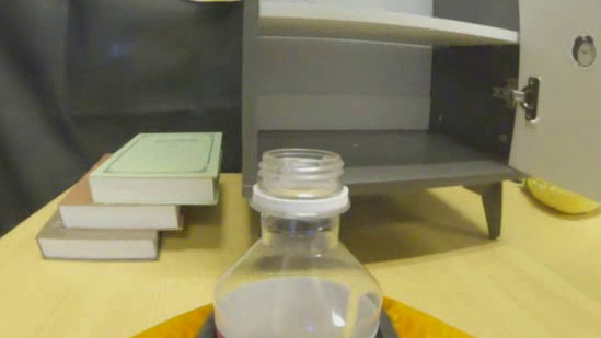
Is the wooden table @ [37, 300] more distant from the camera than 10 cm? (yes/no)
Yes.
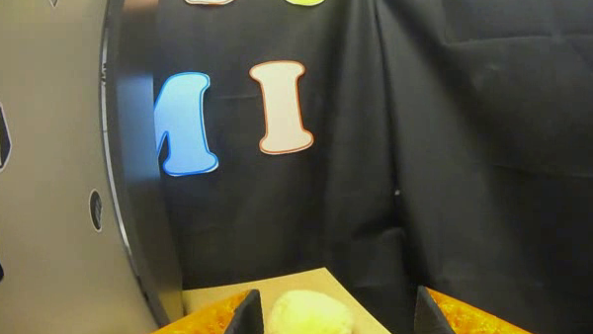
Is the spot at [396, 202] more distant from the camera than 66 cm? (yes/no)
No.
